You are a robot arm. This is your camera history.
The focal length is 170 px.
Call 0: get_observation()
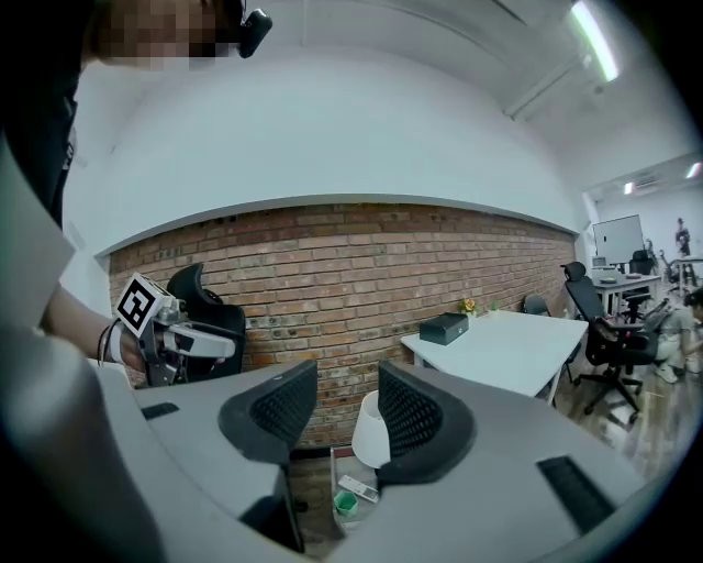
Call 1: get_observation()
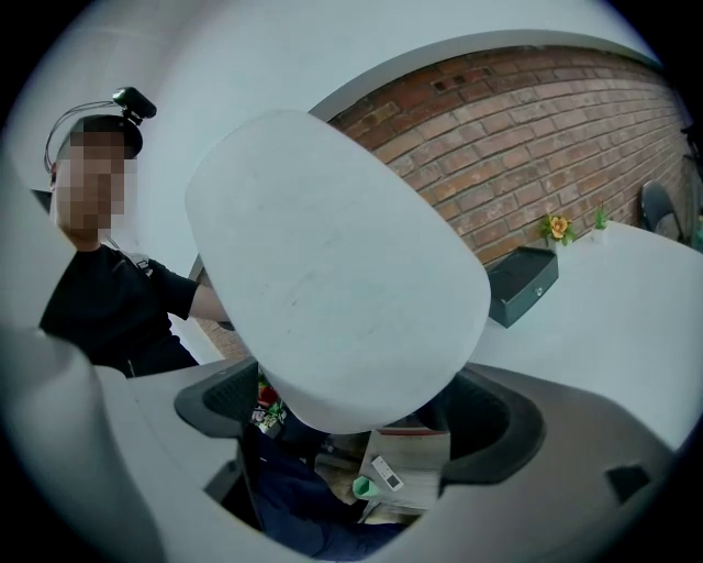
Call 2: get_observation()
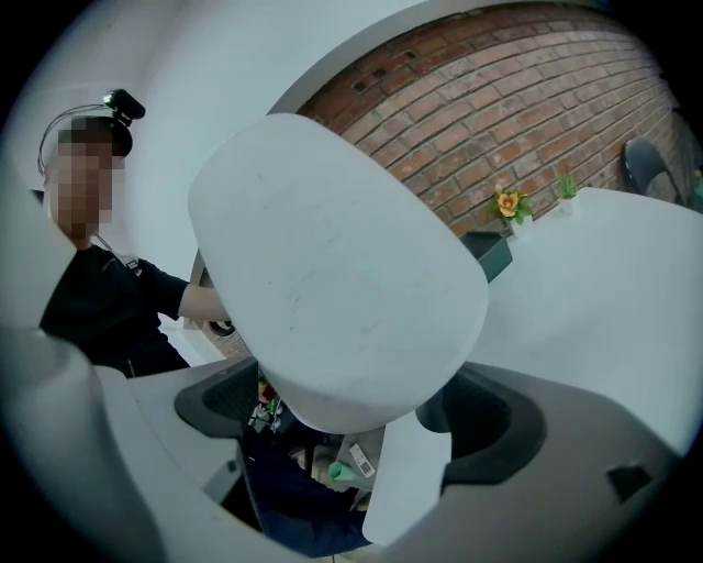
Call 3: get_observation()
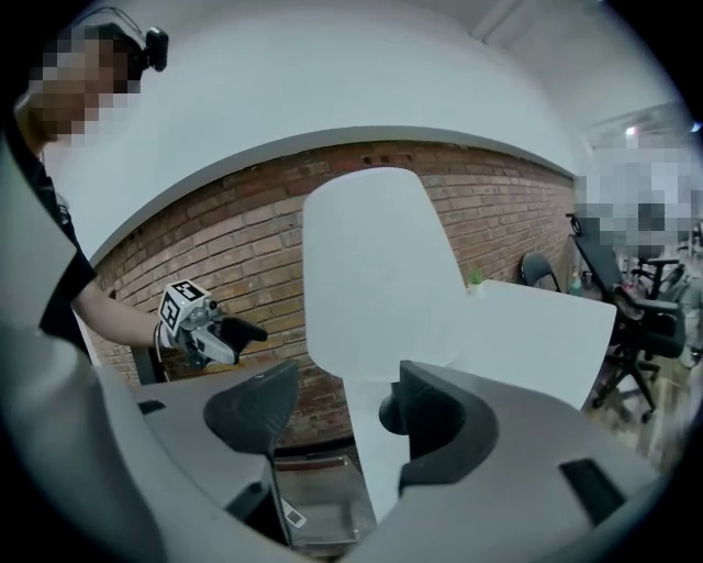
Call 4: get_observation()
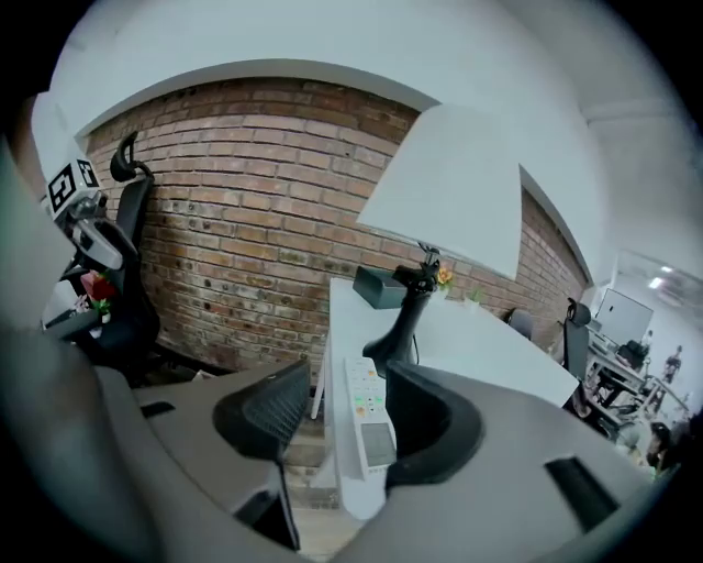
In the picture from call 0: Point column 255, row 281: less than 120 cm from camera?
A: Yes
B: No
A
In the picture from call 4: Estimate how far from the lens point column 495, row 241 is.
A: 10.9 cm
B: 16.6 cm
A
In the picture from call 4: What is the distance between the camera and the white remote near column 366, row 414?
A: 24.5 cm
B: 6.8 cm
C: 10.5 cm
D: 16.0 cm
D
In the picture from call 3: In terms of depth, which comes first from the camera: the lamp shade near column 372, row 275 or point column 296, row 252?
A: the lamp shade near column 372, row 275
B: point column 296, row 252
A
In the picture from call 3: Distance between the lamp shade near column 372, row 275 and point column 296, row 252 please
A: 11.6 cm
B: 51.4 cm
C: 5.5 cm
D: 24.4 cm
B
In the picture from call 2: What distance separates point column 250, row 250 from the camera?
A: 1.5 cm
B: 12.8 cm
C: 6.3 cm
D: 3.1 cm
C
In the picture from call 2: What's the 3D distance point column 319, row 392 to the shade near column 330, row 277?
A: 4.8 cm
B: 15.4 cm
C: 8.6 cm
A
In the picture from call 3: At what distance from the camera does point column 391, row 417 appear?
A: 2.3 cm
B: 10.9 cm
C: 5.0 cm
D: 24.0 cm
D
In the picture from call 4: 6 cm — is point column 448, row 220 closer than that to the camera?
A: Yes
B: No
B
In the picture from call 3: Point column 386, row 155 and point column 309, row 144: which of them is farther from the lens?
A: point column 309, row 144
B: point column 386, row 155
B
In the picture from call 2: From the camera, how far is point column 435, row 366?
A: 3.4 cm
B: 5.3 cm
B
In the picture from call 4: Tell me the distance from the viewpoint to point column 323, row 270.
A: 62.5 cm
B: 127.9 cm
A
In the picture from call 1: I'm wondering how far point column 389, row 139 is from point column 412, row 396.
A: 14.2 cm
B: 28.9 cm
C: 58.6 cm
C
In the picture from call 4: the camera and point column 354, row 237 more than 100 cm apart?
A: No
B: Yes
A
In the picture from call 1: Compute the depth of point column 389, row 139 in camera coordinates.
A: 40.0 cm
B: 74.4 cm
A
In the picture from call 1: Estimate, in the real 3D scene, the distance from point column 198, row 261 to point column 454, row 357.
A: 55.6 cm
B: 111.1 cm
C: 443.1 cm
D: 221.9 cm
B
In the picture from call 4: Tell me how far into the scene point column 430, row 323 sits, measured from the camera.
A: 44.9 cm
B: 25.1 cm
A
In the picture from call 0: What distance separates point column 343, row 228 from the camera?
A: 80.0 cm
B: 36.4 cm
A
